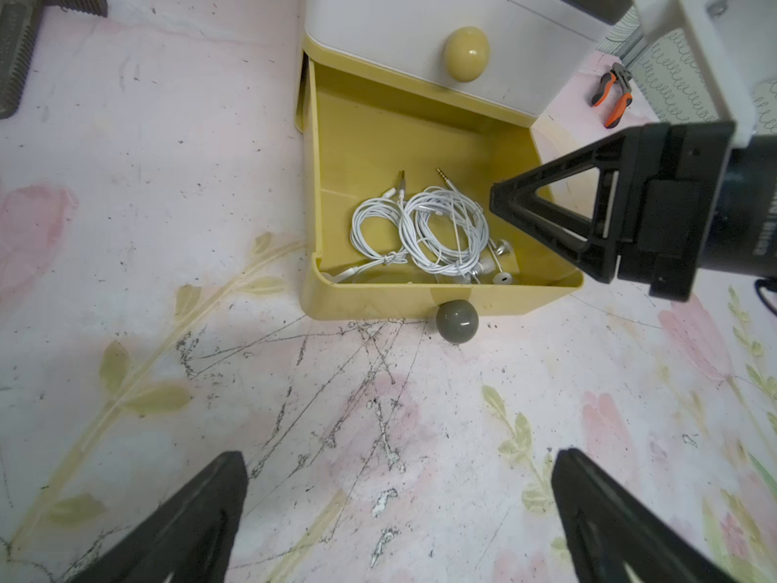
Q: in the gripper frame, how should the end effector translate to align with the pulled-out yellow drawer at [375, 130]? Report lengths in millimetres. left: 22, up: 70
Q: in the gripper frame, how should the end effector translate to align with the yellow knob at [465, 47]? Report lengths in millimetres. right: 41, up: 119
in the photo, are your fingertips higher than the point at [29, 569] yes
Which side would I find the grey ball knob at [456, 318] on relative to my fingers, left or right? right
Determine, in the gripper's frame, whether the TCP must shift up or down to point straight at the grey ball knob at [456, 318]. down
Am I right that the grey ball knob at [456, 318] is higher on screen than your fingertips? yes
